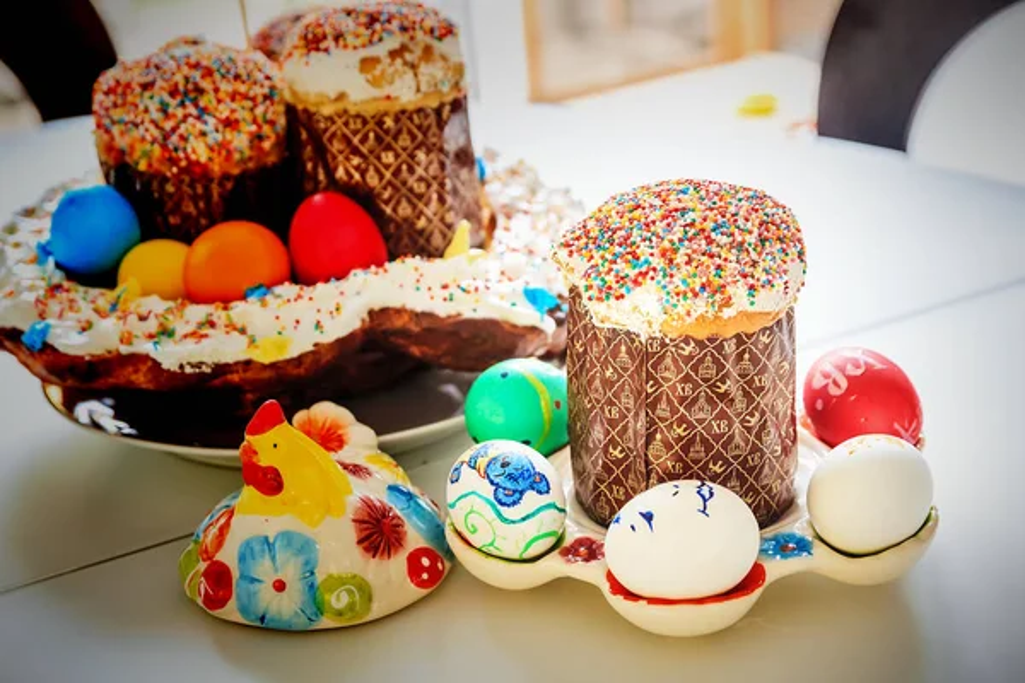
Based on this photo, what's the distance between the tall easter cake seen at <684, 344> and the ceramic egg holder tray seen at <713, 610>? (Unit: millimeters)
About 101 millimeters
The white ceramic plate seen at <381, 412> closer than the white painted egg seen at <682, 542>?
No
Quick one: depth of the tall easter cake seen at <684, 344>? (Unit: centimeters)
About 72.1 centimeters
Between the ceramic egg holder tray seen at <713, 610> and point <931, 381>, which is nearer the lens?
The ceramic egg holder tray seen at <713, 610>
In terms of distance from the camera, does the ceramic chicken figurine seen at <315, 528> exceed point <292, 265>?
No
